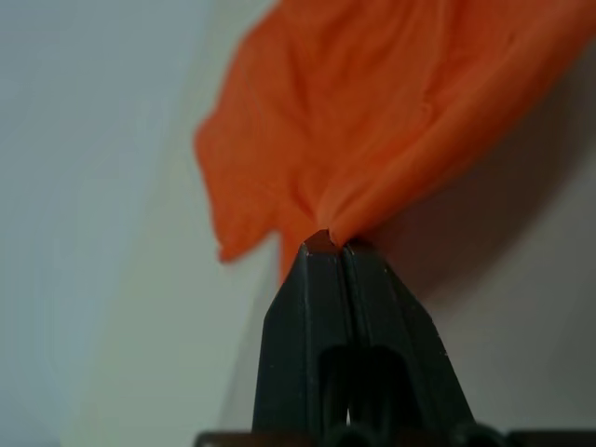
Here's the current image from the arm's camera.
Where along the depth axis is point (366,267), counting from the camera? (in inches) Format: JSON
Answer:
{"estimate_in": 2.9}
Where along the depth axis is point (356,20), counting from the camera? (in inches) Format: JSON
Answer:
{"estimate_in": 8.7}
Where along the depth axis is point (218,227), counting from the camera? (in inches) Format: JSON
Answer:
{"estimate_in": 11.2}
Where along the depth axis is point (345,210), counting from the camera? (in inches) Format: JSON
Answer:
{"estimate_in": 3.4}
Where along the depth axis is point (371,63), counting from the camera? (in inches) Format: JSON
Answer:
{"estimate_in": 8.3}
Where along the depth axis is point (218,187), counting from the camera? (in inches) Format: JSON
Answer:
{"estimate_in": 11.4}
